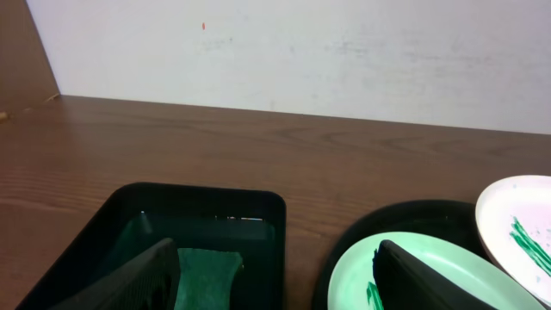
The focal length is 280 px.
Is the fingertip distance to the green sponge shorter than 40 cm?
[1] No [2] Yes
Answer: 2
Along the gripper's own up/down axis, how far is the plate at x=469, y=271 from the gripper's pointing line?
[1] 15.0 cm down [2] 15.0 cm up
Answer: 1
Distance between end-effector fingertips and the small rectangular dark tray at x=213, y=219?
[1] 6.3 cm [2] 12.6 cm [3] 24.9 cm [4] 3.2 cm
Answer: 3
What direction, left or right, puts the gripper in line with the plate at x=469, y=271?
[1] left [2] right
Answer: 2
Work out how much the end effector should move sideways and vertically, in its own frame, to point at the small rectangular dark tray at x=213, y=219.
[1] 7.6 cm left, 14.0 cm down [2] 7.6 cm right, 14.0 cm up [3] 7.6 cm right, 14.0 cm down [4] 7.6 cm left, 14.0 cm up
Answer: 1
